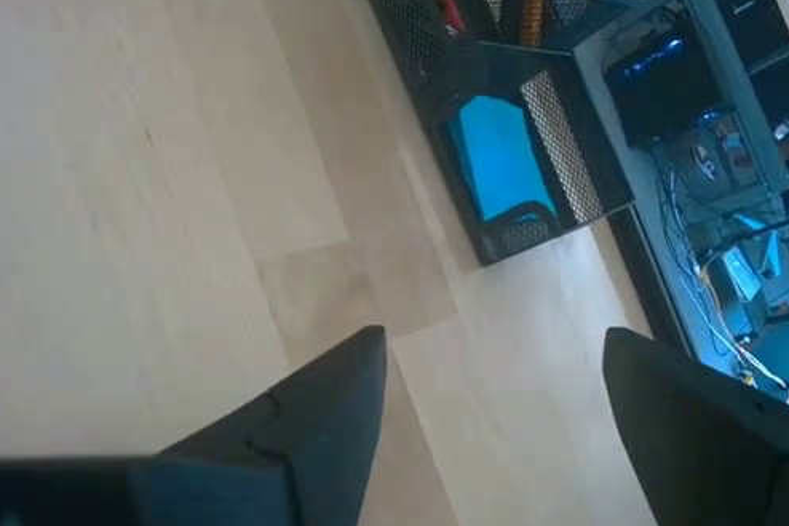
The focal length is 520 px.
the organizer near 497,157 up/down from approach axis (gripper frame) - 0.8 centimeters up.
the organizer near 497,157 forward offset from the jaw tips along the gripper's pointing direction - 21.4 centimeters.
